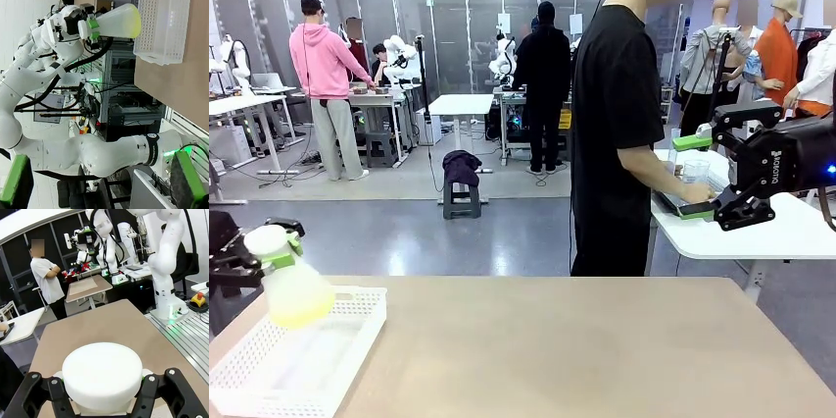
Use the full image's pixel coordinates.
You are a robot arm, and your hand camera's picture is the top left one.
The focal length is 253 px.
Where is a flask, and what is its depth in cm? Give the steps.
Location: (116, 23)
Edges: (96, 21), (140, 21)
Span in pixels = 140 − 96 = 44 px
Actual span ≈ 12.5 cm
Distance = focal length × actual span / span in pixels = 253 × 12.5 / 44 = 71.9 cm
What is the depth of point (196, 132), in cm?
84.9
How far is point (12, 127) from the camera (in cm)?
77.7
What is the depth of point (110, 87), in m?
1.954
